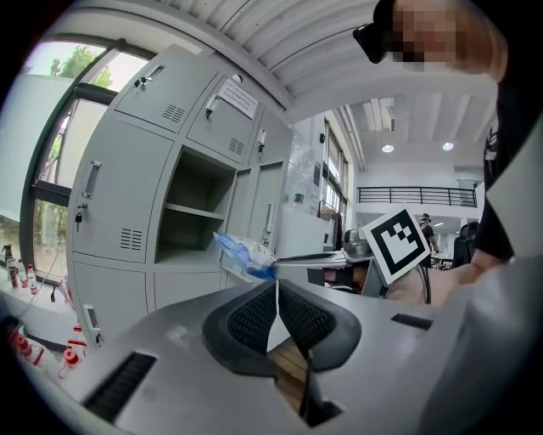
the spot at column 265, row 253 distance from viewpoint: 7.2 inches
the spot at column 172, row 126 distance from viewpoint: 12.6 inches
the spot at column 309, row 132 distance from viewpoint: 74.8 inches
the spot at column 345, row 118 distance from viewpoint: 136.3 inches
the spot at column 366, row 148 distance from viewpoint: 187.8 inches
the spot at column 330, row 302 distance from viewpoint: 2.6 inches
